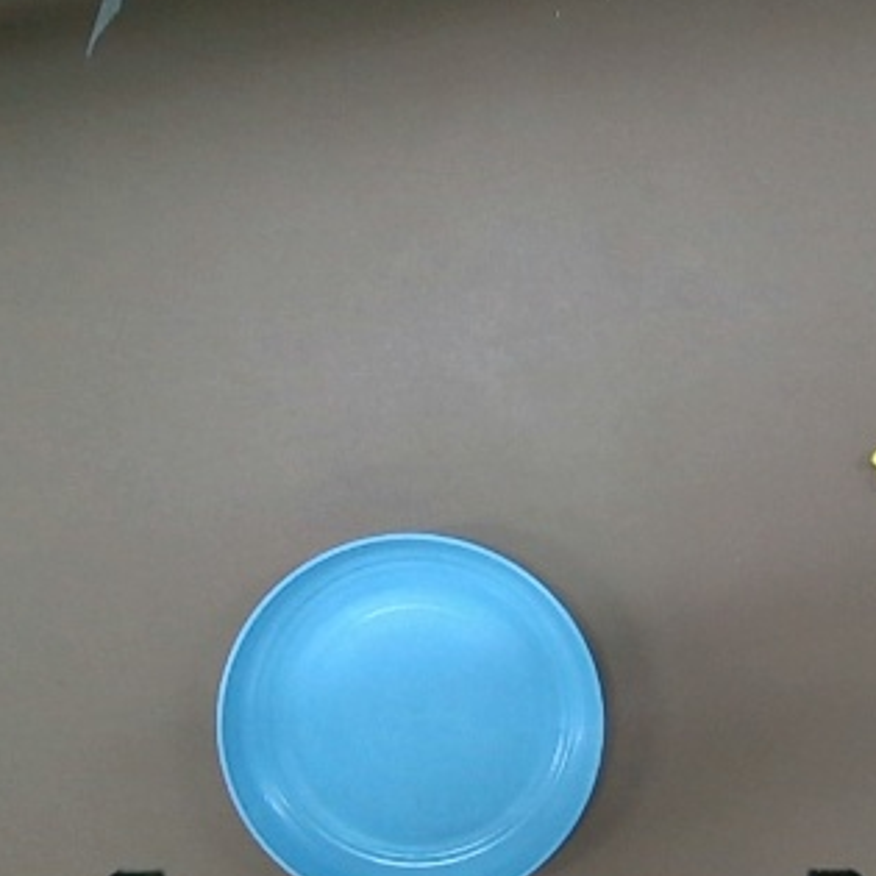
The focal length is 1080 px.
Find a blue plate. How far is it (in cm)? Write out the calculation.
Location: (412, 721)
Edge pixels: (218, 724), (602, 724)
Size in the image = 602 - 218 = 384 px
Real size ≈ 19.7 cm
Depth = focal length · real size / size in the image = 1080 · 19.7 / 384 = 55.4 cm
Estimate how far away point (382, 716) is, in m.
0.567
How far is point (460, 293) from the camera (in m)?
0.572
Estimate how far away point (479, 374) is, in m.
0.573
